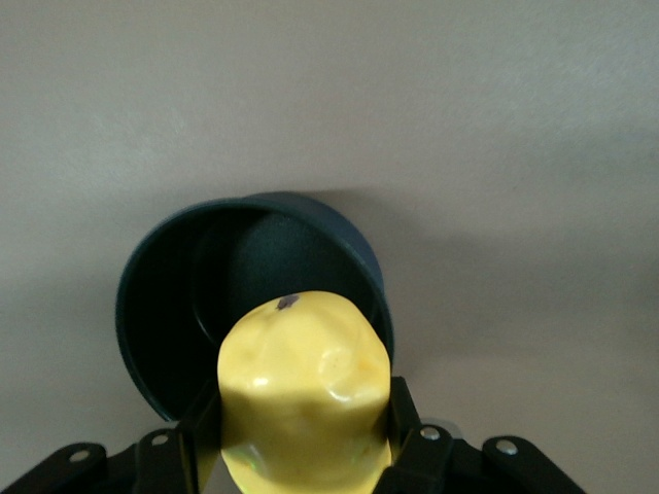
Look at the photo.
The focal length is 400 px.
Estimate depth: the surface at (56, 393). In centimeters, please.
It's 37.4 cm away.

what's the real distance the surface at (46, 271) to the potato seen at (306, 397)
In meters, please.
The distance is about 0.321 m.

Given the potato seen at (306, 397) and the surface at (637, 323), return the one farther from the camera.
The surface at (637, 323) lies farther out.

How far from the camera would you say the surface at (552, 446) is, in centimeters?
Depth: 31.8 cm.

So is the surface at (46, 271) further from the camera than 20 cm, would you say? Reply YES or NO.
YES.

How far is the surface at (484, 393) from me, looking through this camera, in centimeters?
Roughly 31.5 cm from the viewpoint.

